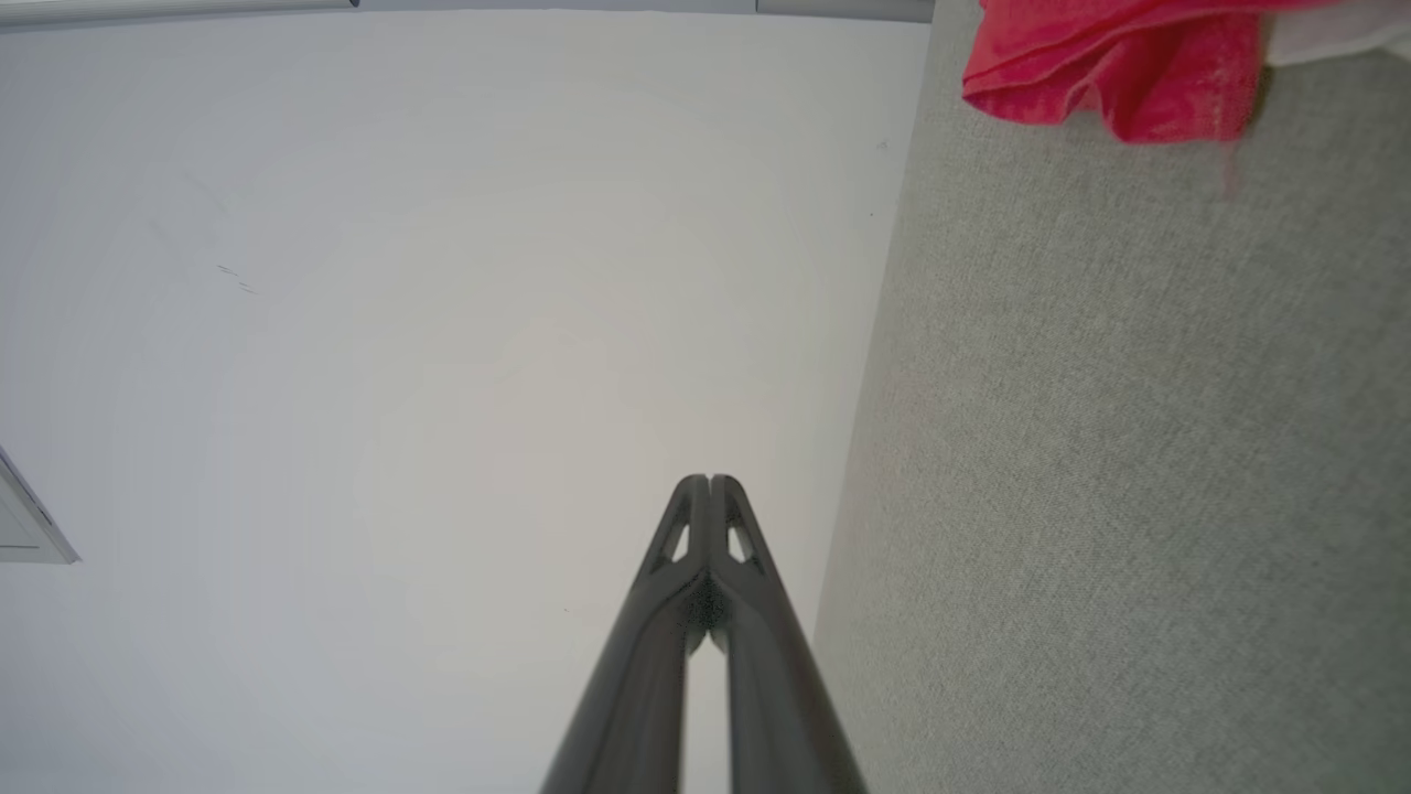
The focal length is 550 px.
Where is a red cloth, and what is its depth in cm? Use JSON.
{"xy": [1149, 62], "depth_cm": 12.5}
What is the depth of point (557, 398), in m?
0.624
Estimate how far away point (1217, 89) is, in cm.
11.9
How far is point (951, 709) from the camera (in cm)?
24.9
